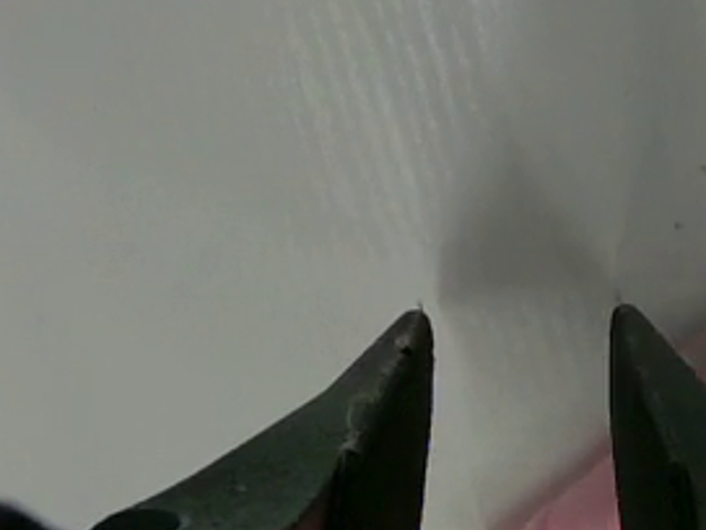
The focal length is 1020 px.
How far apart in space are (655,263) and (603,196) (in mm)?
12

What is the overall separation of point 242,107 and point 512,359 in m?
0.057

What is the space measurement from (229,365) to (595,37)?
93mm

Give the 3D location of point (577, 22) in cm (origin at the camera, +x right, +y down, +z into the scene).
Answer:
(2.9, -3.1, 12.7)

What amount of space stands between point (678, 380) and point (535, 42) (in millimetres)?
48

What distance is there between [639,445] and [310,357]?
0.078 m

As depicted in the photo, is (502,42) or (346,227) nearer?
(502,42)

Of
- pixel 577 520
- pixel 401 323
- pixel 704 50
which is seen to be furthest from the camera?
pixel 577 520

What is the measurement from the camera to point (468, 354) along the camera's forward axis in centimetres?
16.2

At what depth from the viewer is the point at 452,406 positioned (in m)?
0.170

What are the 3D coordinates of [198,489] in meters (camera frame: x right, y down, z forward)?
(-0.013, 0.019, 0.090)

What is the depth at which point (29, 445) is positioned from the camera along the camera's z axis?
0.226m

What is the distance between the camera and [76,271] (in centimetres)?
19.3

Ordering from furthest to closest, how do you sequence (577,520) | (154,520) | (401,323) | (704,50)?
1. (577,520)
2. (401,323)
3. (704,50)
4. (154,520)

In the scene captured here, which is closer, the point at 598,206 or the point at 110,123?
the point at 598,206

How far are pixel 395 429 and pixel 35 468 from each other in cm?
14.0

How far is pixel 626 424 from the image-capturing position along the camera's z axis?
0.129 meters

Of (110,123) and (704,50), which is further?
(110,123)

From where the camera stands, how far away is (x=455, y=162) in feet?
0.478

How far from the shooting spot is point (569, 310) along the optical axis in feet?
0.491

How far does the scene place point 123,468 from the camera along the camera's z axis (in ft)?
0.711

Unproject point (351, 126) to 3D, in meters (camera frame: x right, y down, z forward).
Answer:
(0.000, -0.020, 0.151)

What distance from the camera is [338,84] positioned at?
148mm
